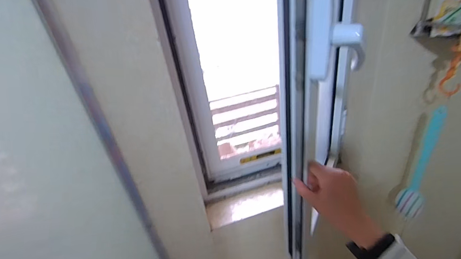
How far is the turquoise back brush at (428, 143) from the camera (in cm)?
80.7
